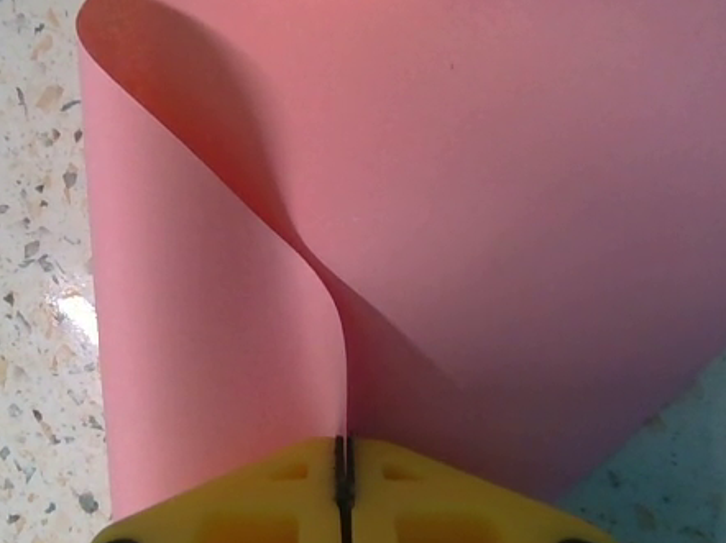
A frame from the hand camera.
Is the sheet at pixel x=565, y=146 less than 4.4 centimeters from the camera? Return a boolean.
False
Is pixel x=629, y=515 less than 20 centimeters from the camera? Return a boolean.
True
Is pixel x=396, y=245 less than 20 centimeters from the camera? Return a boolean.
True
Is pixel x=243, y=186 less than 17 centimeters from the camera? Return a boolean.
True
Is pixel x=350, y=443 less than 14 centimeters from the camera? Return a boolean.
True
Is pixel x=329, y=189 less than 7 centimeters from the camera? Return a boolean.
False
